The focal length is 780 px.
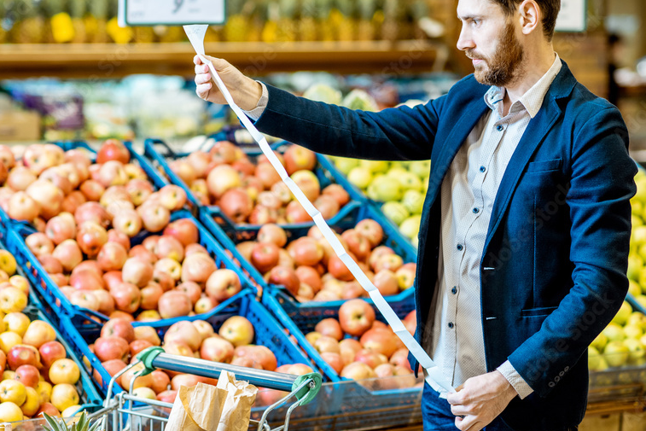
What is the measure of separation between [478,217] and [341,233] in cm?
136

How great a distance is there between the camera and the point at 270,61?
18.2 ft

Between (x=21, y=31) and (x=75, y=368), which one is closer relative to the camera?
(x=75, y=368)

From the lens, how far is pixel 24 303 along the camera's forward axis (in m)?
2.27

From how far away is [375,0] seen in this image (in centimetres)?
567

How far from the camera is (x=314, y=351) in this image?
225 centimetres

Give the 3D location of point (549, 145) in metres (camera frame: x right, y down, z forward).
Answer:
(0.44, -0.14, 1.50)

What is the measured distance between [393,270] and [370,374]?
533mm

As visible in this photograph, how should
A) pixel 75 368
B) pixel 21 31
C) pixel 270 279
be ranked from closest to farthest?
1. pixel 75 368
2. pixel 270 279
3. pixel 21 31

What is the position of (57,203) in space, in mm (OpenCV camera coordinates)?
(-911, -41, 2663)

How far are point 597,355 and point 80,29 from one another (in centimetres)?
408

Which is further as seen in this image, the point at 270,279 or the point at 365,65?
the point at 365,65

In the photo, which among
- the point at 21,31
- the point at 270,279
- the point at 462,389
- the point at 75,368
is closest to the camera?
the point at 462,389

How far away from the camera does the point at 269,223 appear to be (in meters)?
2.89

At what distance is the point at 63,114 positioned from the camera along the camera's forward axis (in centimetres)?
523

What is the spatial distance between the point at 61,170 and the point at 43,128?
264 cm

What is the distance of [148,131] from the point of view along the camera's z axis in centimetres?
547

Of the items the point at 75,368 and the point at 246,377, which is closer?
the point at 246,377

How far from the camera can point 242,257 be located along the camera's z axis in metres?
2.62

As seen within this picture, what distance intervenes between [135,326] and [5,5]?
11.5 ft

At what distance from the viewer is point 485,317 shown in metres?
1.58

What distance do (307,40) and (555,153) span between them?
170 inches

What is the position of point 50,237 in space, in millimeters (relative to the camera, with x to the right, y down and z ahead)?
(-903, 74, 2572)
